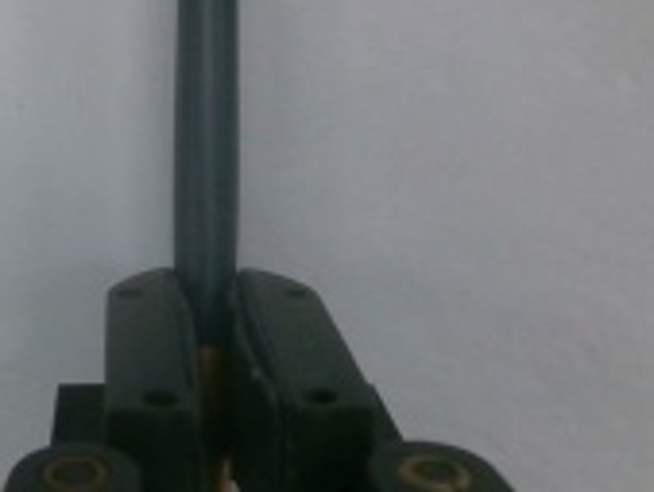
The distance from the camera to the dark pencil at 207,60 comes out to 3.8 inches.
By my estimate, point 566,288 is 5.1 inches from the camera.
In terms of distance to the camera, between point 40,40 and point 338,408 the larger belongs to point 40,40.
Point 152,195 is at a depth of 4.8 inches.
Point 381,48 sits 5.0 inches from the camera.
